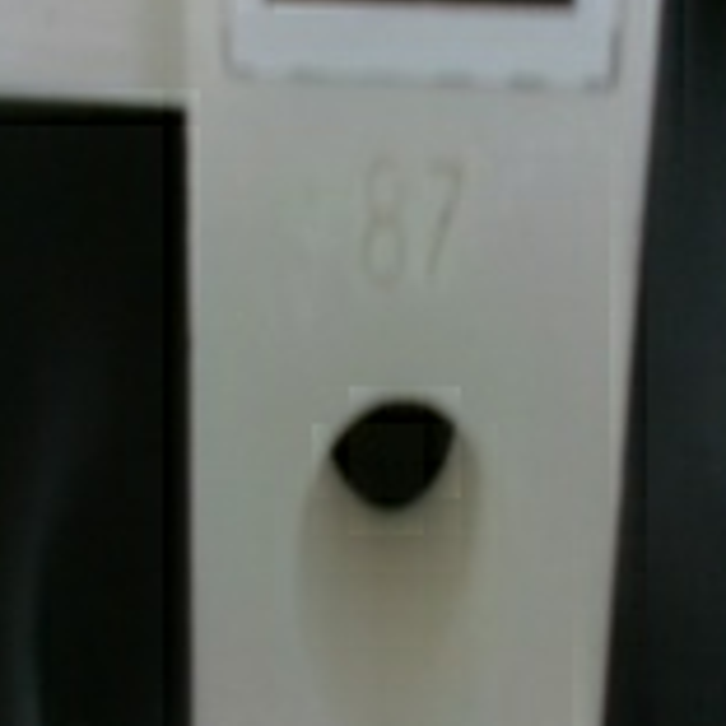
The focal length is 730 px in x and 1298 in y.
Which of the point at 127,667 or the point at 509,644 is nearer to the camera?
the point at 509,644

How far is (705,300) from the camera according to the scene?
0.264 ft

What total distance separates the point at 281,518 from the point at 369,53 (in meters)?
0.02

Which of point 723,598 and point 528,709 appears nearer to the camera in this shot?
point 528,709

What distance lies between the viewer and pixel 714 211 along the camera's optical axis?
0.08 metres

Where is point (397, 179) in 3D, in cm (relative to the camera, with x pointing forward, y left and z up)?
(5.0, -0.2, 0.7)

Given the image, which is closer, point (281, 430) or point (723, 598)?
point (281, 430)

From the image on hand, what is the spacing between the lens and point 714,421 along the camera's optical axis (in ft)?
0.27

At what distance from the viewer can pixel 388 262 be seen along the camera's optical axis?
5.1 cm

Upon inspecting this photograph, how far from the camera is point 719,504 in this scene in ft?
0.27

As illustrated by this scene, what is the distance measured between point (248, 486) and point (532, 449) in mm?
20

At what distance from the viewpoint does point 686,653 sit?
8.6 cm

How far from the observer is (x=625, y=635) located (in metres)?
0.09

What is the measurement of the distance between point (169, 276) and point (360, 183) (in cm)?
3.7

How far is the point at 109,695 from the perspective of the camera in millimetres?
86

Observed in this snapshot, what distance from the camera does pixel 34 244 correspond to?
80 millimetres

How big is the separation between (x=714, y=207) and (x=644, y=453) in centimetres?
1.7

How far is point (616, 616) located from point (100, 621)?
6.0 centimetres

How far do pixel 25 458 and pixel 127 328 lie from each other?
0.049ft

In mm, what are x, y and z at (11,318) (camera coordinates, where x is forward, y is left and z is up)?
(81, 39, 3)

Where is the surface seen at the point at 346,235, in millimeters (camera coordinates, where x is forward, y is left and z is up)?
(50, 1, 5)
